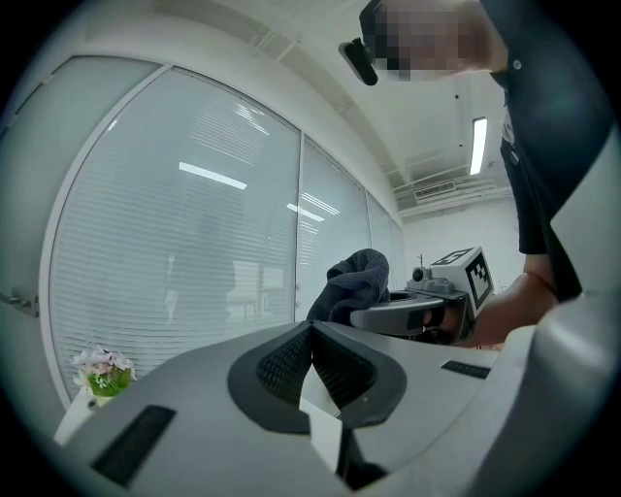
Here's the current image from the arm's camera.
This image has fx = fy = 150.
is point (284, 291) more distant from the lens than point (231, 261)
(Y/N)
Y
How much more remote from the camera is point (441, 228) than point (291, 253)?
Roughly 150.4 cm
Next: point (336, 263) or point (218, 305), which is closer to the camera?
Point (218, 305)
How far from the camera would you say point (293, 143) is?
Roughly 87.5 cm
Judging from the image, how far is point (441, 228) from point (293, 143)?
Roughly 301.4 cm
